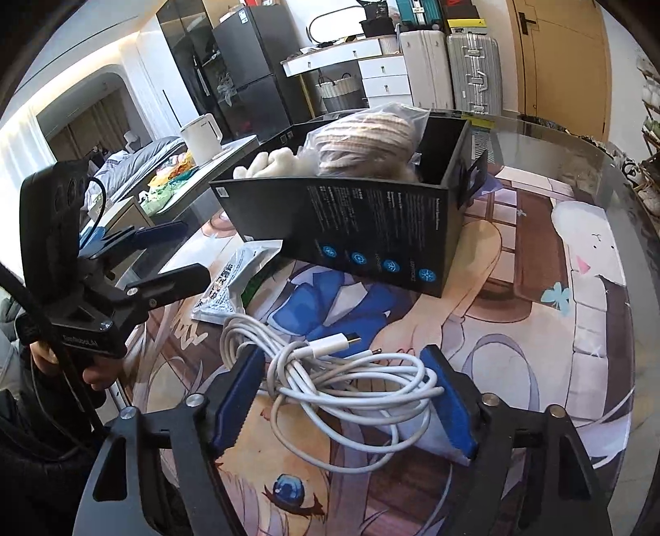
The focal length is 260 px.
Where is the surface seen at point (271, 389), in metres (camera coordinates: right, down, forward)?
(-0.026, 0.053, 0.102)

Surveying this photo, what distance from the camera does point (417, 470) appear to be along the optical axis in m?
0.08

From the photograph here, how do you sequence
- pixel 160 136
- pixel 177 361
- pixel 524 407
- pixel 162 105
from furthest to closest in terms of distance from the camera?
pixel 160 136 > pixel 162 105 > pixel 177 361 > pixel 524 407

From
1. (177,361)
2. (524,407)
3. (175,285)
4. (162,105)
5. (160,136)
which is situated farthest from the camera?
(160,136)

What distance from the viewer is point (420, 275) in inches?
5.38

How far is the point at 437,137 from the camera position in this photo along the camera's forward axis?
0.596 feet

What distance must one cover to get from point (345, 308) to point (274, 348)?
0.179 feet

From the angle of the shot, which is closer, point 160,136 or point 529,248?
point 529,248

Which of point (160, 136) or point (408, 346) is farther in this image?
point (160, 136)

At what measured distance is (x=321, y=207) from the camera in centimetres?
13.9

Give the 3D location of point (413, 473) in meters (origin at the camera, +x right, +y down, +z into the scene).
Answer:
(0.037, 0.092, 0.081)

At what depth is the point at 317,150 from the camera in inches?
4.83

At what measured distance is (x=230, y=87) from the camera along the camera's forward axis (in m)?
1.98

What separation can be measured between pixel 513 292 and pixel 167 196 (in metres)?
1.04

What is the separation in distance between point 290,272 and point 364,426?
12.3cm

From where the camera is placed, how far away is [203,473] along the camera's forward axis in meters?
0.04

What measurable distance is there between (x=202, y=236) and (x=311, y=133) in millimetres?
219

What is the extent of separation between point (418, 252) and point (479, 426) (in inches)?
3.50

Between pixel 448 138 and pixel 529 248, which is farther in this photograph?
pixel 448 138

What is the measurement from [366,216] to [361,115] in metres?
0.05

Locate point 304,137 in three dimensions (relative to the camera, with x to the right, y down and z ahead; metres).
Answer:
(-0.029, -0.140, 0.247)

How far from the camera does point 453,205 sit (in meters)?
0.11

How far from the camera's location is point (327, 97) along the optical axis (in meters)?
1.74
